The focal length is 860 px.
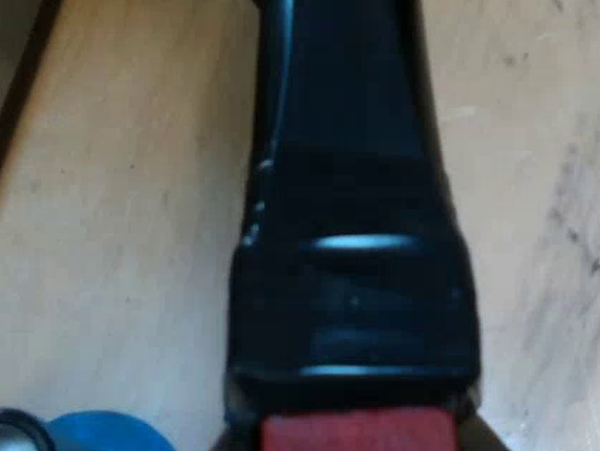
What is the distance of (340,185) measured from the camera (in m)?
0.100

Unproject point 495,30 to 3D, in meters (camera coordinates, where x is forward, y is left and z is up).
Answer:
(0.274, -0.061, 0.061)

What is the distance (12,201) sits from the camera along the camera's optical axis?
0.260 metres

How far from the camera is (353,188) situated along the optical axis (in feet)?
0.328

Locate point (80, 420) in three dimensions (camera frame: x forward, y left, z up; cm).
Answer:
(21.7, 5.5, -4.9)

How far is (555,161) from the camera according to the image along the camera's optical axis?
25.4 centimetres

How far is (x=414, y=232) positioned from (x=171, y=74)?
19.4 cm

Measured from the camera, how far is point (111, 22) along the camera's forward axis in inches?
11.25

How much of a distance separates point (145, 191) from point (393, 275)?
0.578ft

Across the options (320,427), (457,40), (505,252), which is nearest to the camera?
(320,427)

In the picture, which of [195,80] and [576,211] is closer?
[576,211]

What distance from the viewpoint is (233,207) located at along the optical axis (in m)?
0.255

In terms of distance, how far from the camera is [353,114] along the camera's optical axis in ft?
0.350

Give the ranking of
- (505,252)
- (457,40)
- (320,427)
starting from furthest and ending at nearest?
(457,40), (505,252), (320,427)

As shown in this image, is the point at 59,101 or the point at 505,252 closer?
the point at 505,252

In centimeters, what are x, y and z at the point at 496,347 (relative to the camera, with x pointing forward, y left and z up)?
(23.1, -5.3, -3.3)

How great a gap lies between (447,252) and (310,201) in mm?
17

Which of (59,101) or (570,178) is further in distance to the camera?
(59,101)

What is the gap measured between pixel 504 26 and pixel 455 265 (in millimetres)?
198

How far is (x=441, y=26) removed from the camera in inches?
10.87

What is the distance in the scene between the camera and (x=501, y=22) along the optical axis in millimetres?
275

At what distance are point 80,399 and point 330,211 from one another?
0.514 feet

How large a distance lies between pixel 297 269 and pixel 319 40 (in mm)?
35
